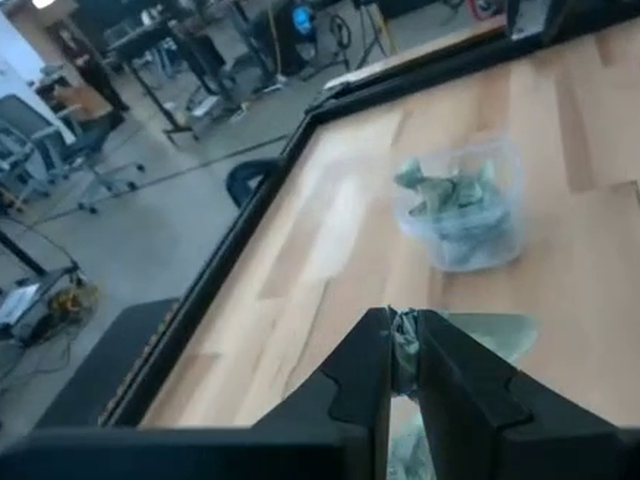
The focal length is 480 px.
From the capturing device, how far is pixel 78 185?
13.926 feet

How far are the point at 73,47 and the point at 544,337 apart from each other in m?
4.761

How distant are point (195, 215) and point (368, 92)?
2493 millimetres

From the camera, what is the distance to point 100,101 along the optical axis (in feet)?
14.538

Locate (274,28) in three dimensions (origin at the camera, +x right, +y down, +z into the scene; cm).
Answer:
(-32.4, -154.6, 351.7)

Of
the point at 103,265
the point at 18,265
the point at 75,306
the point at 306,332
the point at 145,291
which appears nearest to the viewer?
the point at 306,332

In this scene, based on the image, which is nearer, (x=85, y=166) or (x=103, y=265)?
(x=103, y=265)

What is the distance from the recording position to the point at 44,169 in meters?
4.078

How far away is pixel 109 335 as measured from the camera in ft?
7.674

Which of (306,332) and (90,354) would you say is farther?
(90,354)

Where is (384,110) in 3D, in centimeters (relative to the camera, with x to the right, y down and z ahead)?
(8.3, -16.5, 60.4)

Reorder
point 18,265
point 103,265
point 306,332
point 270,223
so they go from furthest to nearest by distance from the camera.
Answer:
point 18,265 > point 103,265 > point 270,223 > point 306,332

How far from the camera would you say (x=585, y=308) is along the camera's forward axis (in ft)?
0.823

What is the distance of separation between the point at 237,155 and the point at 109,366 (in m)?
1.762

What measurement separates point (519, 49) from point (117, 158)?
4.476m

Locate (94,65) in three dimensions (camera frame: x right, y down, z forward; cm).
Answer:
(-190.3, -148.5, 419.8)

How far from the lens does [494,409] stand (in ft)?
0.198

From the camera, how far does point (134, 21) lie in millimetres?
3831

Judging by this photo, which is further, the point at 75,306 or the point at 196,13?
the point at 196,13

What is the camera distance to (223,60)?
3919mm

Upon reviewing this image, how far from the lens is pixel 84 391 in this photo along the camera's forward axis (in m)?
2.070

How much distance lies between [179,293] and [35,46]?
3.162 meters

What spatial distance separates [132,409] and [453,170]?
0.298m
